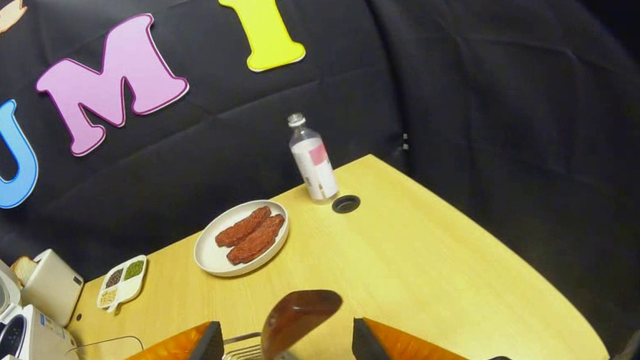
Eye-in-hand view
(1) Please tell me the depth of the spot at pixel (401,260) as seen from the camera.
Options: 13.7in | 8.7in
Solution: 13.7in
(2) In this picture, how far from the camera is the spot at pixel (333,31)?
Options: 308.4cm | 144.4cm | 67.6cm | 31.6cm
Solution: 67.6cm
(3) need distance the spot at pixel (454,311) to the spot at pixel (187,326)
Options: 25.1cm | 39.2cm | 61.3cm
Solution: 39.2cm
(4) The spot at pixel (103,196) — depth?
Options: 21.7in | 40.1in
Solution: 21.7in
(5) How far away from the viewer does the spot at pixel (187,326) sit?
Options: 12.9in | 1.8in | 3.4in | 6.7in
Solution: 12.9in
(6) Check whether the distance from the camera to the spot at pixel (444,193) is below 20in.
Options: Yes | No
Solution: No
